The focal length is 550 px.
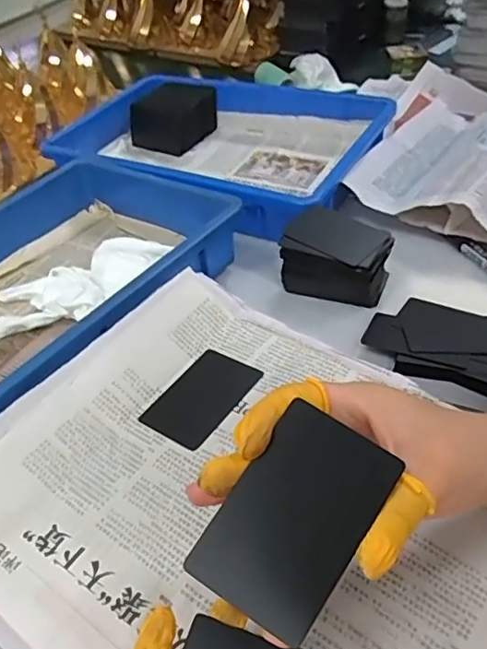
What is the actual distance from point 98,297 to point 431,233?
33.5 cm

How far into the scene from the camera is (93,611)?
28.8 cm

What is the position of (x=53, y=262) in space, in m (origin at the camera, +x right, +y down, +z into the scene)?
(-0.205, -0.065, 0.601)

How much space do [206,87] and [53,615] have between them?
0.69m

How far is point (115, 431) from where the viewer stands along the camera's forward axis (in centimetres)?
38.0

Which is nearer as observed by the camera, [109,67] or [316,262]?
[316,262]

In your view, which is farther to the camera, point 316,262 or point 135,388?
point 316,262

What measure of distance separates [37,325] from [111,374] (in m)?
0.16

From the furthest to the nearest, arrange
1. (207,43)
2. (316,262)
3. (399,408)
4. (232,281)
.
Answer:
(207,43)
(232,281)
(316,262)
(399,408)

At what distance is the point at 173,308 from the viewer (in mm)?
448

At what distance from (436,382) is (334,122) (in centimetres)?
40.9

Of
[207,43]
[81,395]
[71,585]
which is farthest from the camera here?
[207,43]

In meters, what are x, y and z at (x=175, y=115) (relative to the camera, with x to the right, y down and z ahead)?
(-0.094, -0.279, 0.790)

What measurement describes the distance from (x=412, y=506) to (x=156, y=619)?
0.398ft

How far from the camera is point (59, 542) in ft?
1.05

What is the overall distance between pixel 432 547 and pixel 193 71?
949 mm

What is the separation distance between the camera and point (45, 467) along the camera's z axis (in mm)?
354

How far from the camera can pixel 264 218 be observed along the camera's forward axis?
59.5cm

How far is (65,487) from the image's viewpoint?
349 millimetres

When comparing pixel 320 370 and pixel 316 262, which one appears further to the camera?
pixel 316 262

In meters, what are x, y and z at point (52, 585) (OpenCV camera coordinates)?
(-0.111, 0.151, 0.301)

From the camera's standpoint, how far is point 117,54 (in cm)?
109.5

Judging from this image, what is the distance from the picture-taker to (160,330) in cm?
43.5
